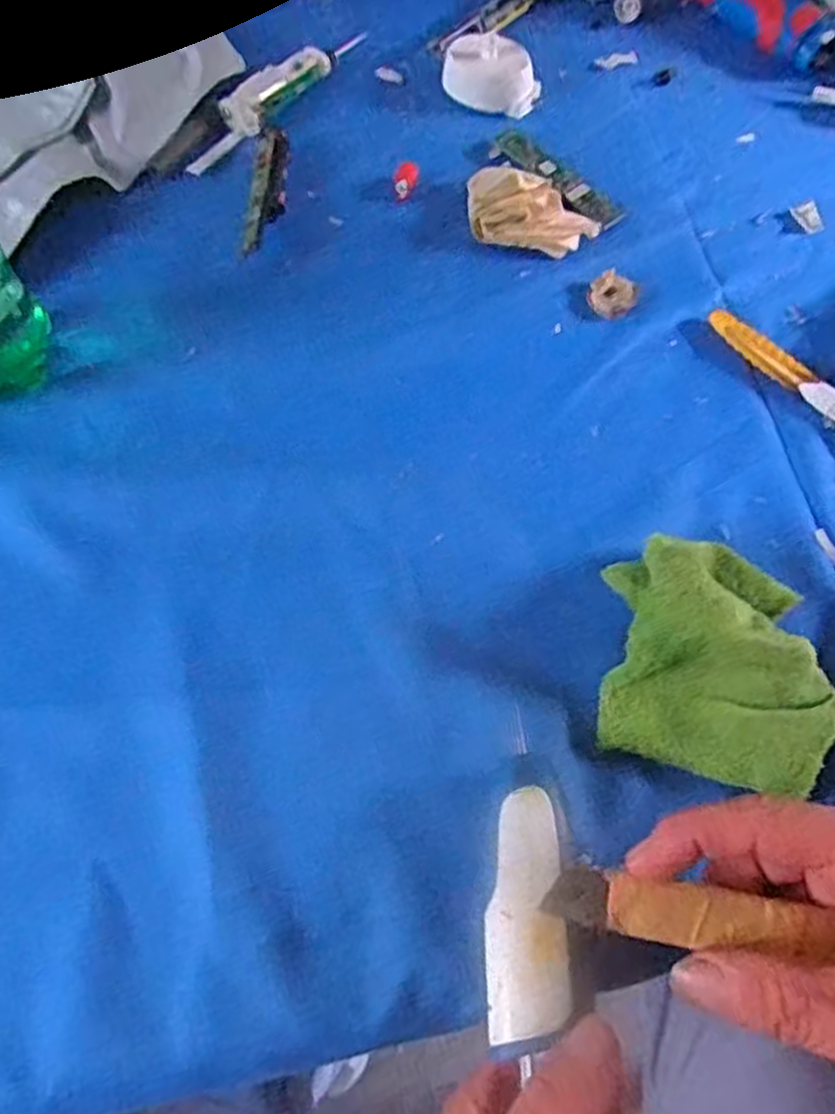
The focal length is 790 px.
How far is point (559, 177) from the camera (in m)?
0.468
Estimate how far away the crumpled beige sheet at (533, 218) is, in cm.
44.6
